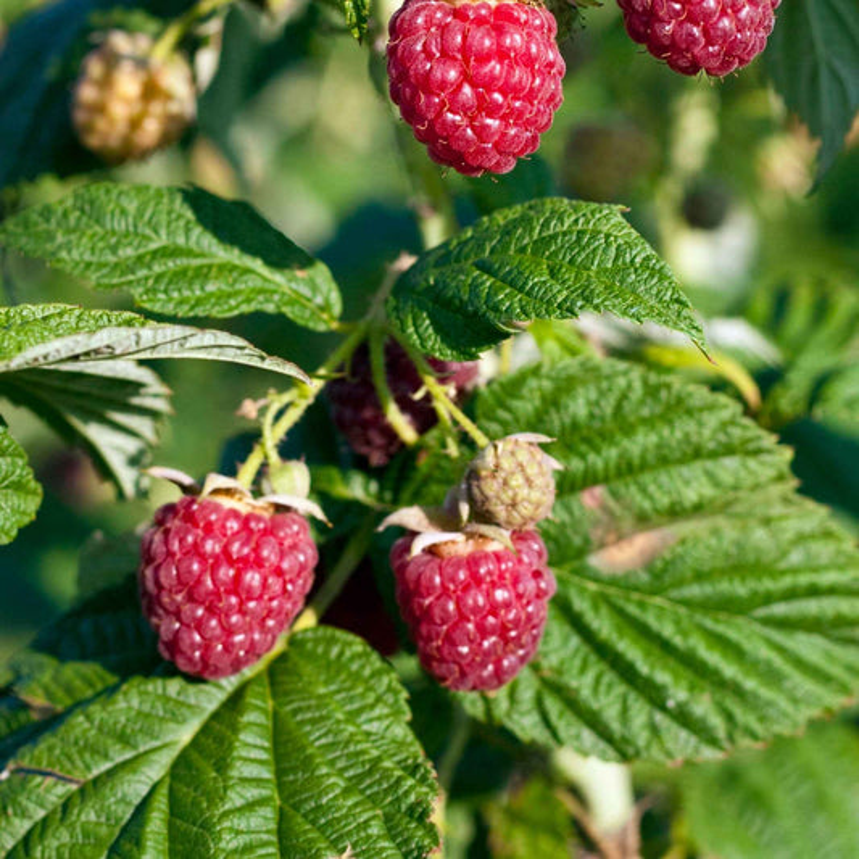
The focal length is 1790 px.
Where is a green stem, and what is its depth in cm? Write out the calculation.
Location: (321, 376)
Edge pixels: (240, 482), (413, 257)
Span in pixels = √((413 − 240)² + (482 − 257)²) = 284 px
Physical span ≈ 3.5 cm
Distance = focal length × physical span ÷ span in pixels = 1790 × 3.5 ÷ 284 = 22.1 cm
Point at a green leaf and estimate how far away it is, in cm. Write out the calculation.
Location: (535, 279)
Edge pixels: (390, 298), (661, 263)
Span in pixels = √((661 − 390)² + (298 − 263)²) = 273 px
Physical span ≈ 3.1 cm
Distance = focal length × physical span ÷ span in pixels = 1790 × 3.1 ÷ 273 = 20.3 cm
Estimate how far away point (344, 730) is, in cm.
21.6
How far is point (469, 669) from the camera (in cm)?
21.3
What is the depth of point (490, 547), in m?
0.22
